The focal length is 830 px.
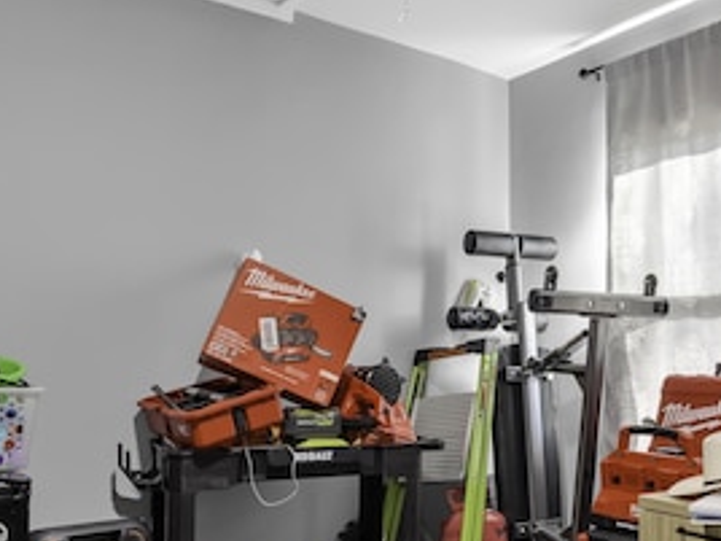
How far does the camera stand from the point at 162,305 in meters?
2.99

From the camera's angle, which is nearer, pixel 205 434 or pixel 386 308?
pixel 205 434

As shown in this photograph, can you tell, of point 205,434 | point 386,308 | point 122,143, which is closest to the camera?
point 205,434

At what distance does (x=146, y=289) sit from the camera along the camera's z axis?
297 centimetres

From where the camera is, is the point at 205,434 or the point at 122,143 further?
the point at 122,143

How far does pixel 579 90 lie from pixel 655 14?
18.4 inches

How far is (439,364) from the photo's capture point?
11.8 feet

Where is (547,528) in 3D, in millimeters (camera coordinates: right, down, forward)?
(717, 986, 3030)

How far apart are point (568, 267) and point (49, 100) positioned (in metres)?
2.05

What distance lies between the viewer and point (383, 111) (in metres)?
3.56

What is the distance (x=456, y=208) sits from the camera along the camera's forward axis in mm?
3718

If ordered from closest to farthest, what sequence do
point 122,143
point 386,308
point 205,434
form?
point 205,434 < point 122,143 < point 386,308

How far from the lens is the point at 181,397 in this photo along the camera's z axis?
2.75 m

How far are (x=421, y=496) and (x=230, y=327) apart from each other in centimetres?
94

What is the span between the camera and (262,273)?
3086 millimetres

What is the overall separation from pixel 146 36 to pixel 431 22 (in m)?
1.09

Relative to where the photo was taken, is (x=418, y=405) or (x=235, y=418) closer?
(x=235, y=418)

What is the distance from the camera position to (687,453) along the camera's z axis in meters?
2.40

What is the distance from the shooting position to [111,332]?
114 inches

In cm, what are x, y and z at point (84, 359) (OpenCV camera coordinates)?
(-89, 30, 283)

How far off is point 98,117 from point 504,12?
5.03ft

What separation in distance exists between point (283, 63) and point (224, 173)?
51cm

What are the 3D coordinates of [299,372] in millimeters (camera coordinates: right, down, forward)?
(-205, 373, 2998)
